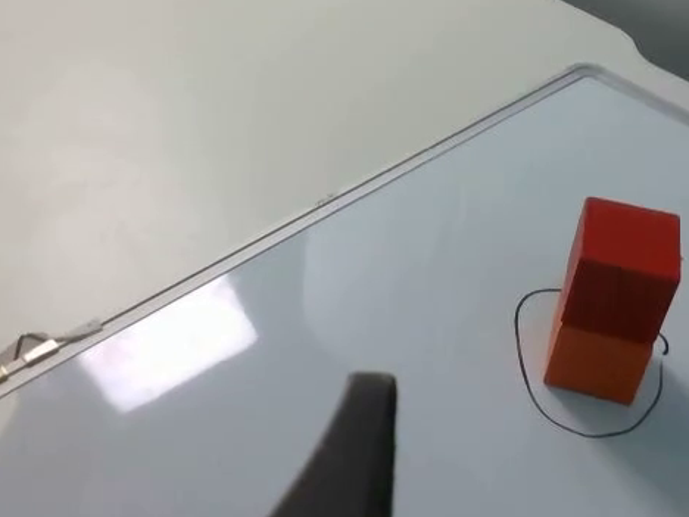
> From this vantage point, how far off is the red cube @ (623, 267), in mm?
about 440 mm
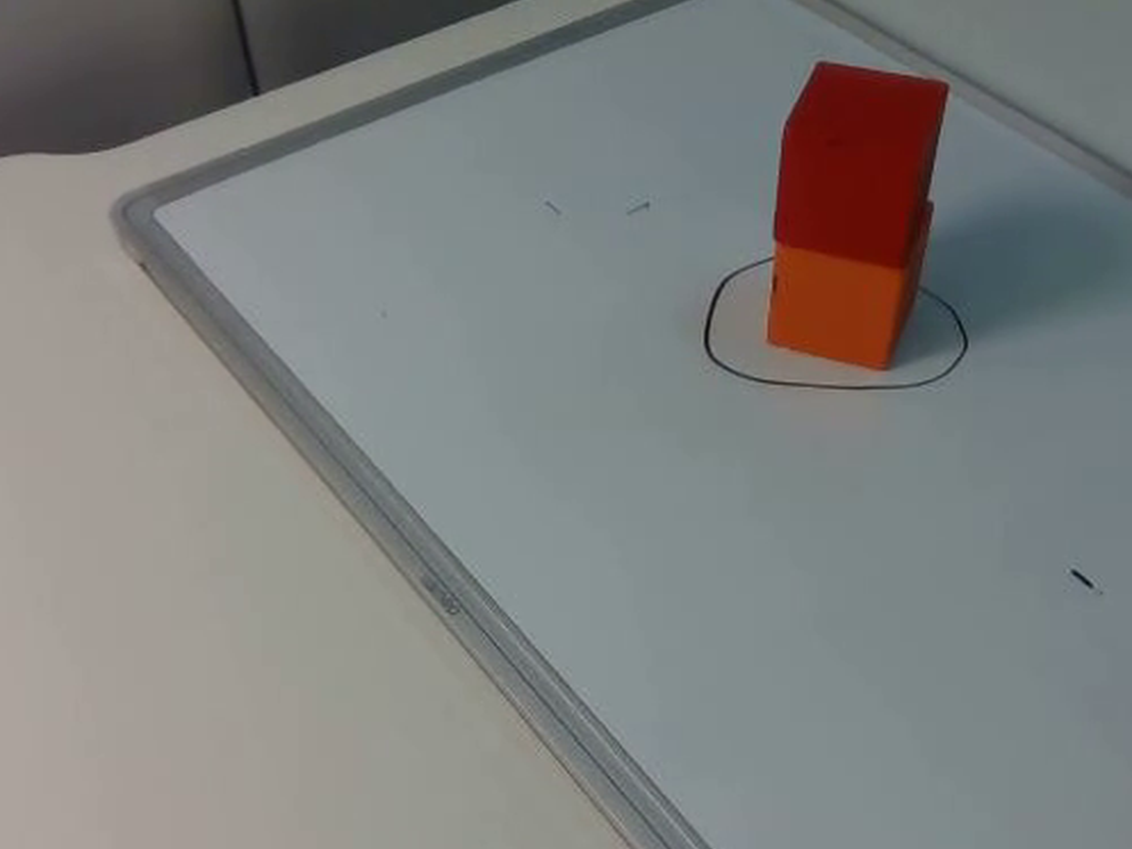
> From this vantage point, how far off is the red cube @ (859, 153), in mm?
about 499 mm
